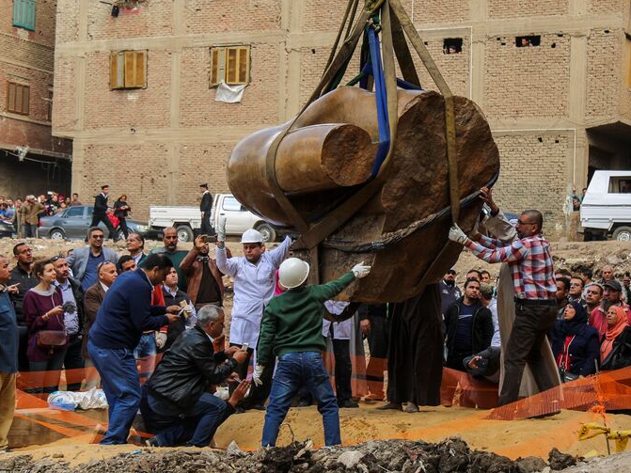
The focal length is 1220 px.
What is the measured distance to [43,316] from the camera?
471 inches

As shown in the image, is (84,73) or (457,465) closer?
(457,465)

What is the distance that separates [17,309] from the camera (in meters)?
12.5

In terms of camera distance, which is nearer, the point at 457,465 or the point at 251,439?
the point at 457,465

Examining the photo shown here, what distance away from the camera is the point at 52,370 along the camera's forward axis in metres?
12.4

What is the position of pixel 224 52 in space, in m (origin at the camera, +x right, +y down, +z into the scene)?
(-2.75, -5.56, 36.95)

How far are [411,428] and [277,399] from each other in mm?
1884

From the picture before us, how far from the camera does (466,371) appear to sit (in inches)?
468

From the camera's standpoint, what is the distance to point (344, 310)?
35.2 ft

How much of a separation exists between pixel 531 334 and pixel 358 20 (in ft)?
9.87

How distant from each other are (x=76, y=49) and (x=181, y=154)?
524cm

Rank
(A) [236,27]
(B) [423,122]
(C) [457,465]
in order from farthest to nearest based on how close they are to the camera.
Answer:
(A) [236,27] → (B) [423,122] → (C) [457,465]

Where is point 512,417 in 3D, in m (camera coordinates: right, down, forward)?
(1.66, 1.52, 10.22)

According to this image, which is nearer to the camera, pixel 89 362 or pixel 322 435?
pixel 322 435

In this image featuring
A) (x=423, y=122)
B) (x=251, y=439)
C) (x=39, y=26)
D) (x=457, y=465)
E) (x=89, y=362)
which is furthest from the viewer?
(x=39, y=26)

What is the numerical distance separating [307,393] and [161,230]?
2147 centimetres

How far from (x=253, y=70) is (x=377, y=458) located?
1172 inches

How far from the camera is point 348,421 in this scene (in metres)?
10.6

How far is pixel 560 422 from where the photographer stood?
9.89m

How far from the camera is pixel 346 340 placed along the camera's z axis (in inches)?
459

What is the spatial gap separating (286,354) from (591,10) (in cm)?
2475

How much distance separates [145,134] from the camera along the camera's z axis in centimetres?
3846

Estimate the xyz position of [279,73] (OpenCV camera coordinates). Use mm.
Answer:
(-1052, -4806, 36107)
